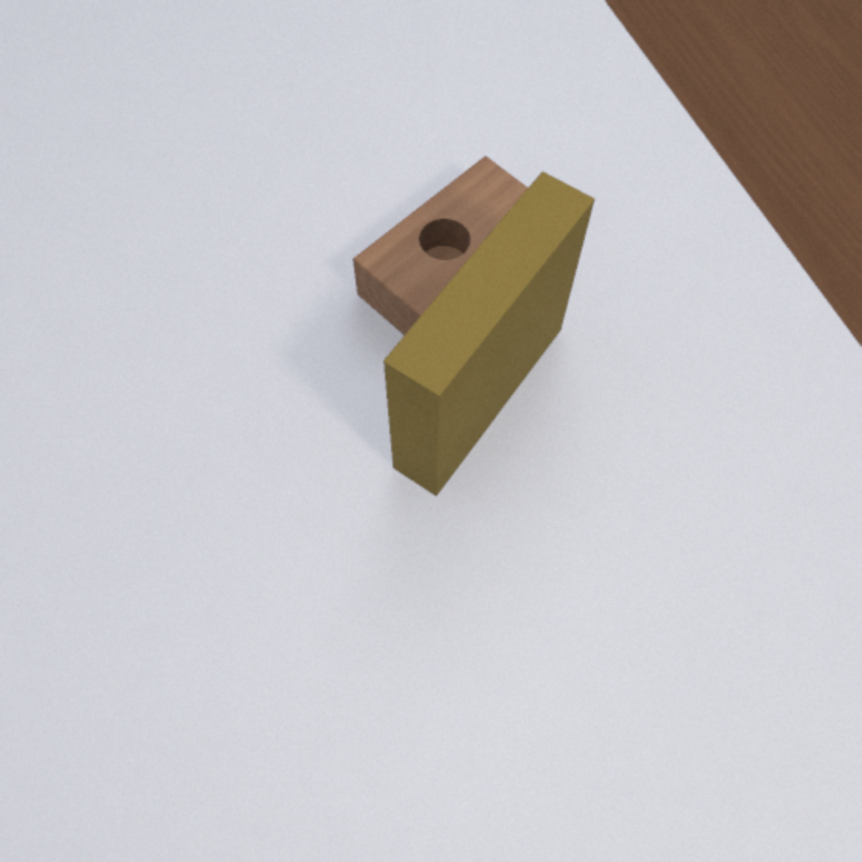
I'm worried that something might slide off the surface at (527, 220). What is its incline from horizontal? 0°
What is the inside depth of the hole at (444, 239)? 2.0cm
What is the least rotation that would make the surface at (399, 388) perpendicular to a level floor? 0°
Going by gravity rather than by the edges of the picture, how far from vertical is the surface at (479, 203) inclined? 90°
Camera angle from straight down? 26°
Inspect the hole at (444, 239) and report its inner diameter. 2.3cm
